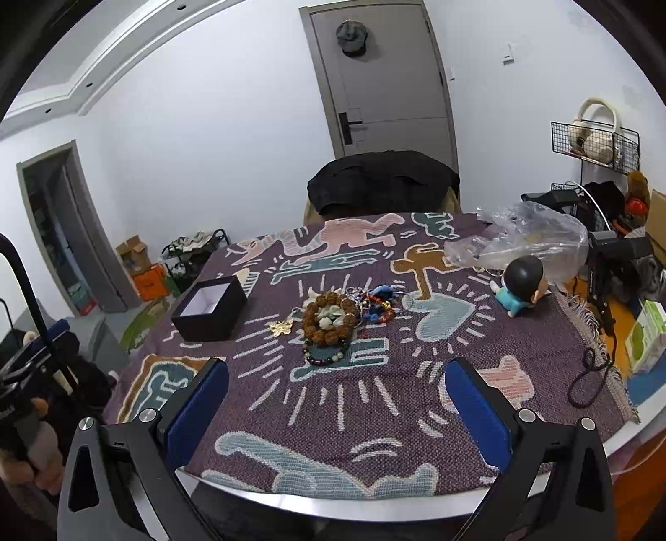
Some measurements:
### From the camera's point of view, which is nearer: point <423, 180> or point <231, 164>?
point <423, 180>

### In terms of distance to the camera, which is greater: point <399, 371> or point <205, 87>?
point <205, 87>

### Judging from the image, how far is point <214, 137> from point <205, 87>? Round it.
44 centimetres

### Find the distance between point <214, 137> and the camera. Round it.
163 centimetres

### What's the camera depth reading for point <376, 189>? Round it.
80 centimetres

